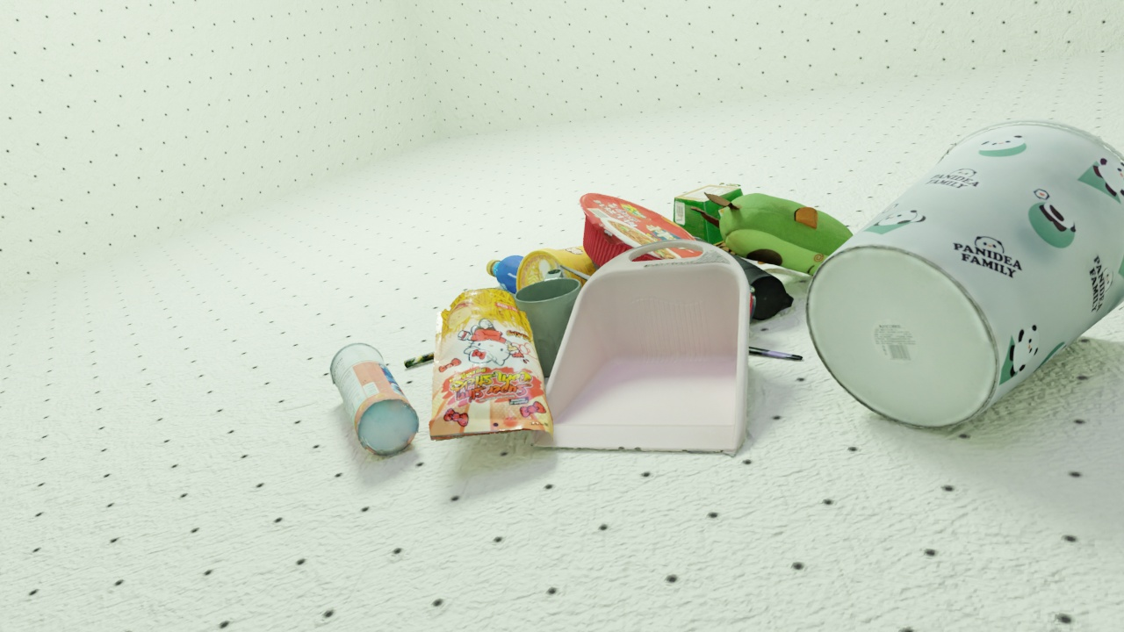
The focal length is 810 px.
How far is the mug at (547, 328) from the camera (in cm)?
102.9
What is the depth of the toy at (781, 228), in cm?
109.8
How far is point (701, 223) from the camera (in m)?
1.25
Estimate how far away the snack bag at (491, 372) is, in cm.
88.1
